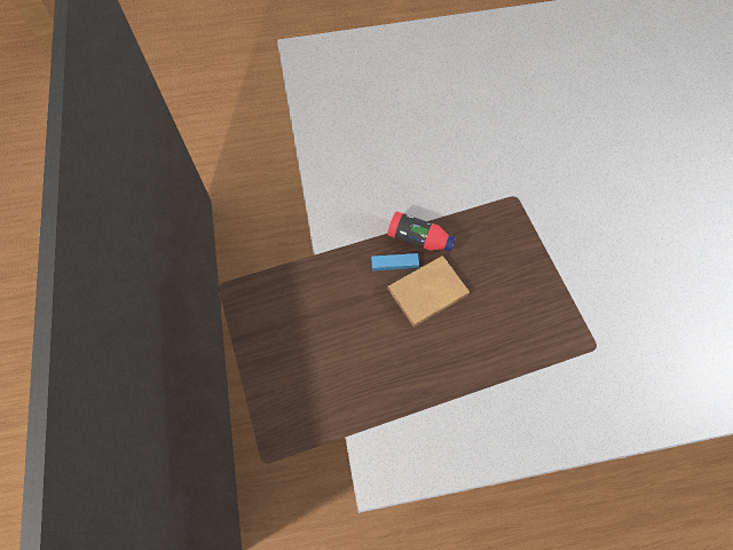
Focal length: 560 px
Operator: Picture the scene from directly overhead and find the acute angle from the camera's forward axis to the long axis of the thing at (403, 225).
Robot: roughly 67°
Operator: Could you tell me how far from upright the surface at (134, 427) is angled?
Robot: roughly 0°
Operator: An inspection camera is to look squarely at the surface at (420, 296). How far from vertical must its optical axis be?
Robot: roughly 0°
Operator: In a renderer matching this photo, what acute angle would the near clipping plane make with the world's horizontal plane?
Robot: roughly 25°
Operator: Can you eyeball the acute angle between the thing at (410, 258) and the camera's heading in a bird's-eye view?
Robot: roughly 86°
